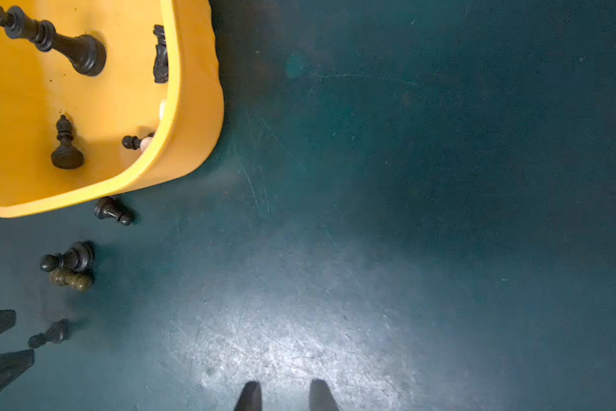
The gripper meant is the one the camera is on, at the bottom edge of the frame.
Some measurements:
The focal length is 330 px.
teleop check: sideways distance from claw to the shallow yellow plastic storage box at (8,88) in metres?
left 0.183 m
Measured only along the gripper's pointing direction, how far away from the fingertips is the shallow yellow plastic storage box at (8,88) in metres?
0.172 m
